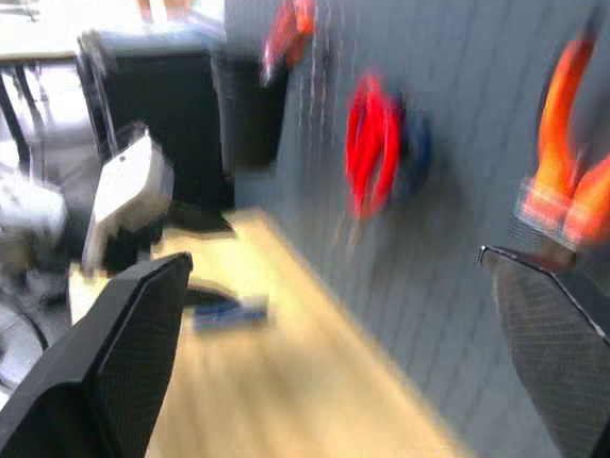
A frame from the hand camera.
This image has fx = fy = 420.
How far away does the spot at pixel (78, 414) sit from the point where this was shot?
6.2 cm

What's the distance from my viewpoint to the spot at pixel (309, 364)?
44.2 cm

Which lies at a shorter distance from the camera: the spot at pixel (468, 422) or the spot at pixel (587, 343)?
The spot at pixel (587, 343)

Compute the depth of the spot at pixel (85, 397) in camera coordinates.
6.1 cm

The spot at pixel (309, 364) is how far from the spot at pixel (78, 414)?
39.9 cm

